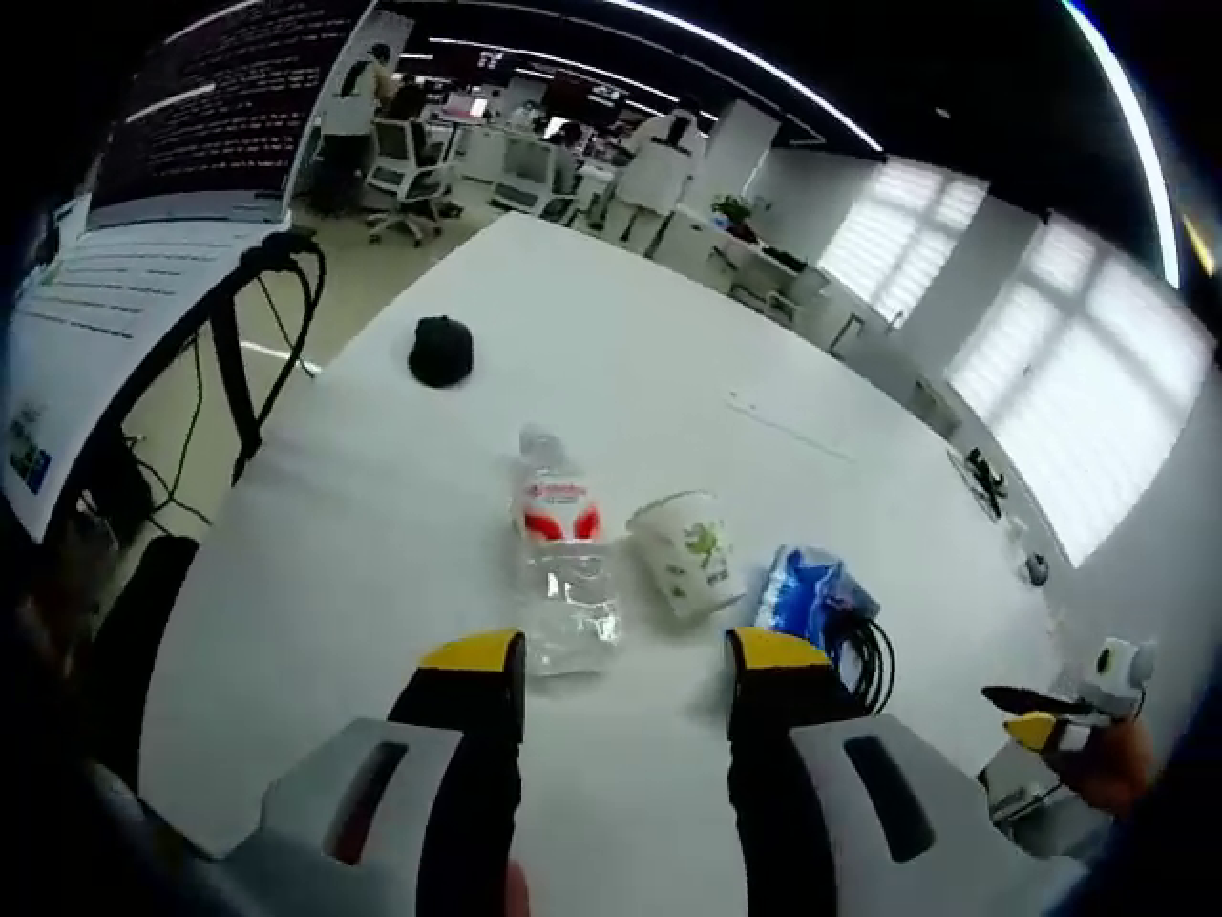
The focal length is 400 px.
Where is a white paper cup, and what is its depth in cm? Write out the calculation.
Pixel: (680, 539)
Edge pixels: (649, 568), (730, 541)
Size in the image = √((730 - 649)² + (568 - 541)²) = 85 px
Actual size ≈ 5.9 cm
Distance = focal length · actual size / size in the image = 400 · 5.9 / 85 = 27.8 cm
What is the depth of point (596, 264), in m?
0.771
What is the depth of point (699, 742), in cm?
21.4
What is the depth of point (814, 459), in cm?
56.3
